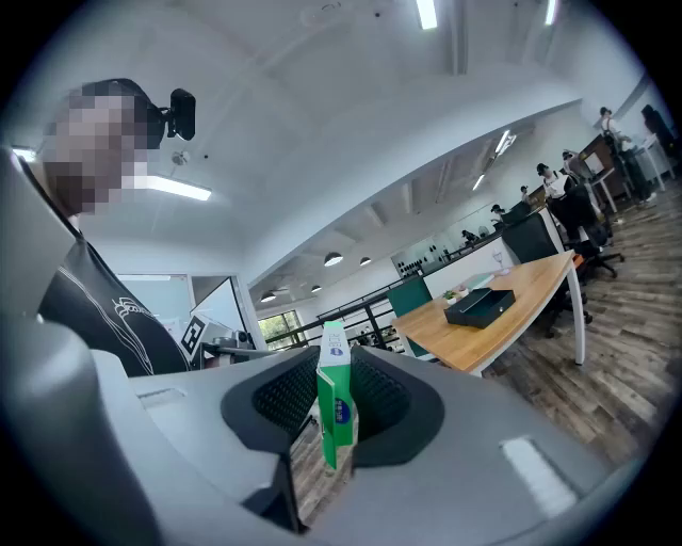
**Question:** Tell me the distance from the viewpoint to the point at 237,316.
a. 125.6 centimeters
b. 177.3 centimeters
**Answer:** a

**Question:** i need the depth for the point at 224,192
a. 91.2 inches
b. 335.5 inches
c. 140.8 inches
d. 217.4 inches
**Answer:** a

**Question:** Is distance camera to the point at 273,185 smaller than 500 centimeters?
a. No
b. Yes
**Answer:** b

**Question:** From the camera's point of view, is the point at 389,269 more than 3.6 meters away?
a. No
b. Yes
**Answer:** b

